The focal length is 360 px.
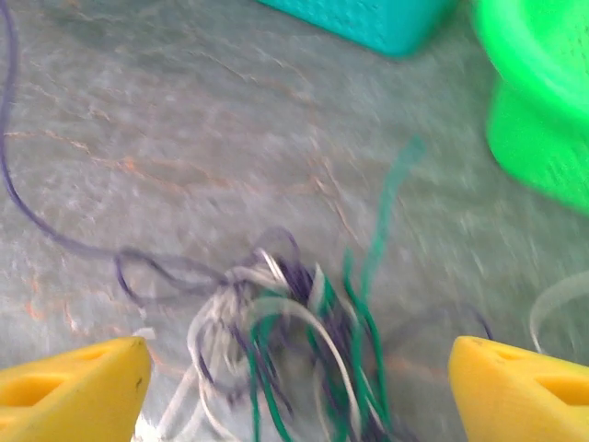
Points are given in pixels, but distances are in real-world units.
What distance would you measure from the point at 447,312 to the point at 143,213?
7.19 inches

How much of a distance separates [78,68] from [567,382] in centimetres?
33.2

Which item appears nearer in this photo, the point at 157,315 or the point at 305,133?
the point at 157,315

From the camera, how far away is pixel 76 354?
0.259 ft

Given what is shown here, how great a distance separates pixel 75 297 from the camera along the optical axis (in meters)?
0.20

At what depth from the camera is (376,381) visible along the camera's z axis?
173mm

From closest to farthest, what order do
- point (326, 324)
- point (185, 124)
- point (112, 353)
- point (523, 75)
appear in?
point (112, 353)
point (523, 75)
point (326, 324)
point (185, 124)

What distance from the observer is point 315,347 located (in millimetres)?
182

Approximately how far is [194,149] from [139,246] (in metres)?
0.07

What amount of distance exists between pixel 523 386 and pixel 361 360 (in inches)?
4.69

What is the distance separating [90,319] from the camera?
0.650 ft

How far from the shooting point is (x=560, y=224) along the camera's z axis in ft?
0.64

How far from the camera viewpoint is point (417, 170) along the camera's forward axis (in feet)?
0.70

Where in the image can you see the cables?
[294,318]

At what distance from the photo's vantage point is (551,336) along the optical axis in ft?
0.57

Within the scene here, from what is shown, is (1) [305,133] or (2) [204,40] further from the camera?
(2) [204,40]

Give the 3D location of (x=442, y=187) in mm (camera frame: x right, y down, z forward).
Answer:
(83, -18, 208)

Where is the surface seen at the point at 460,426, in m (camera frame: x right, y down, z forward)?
(0.074, 0.096, 0.163)
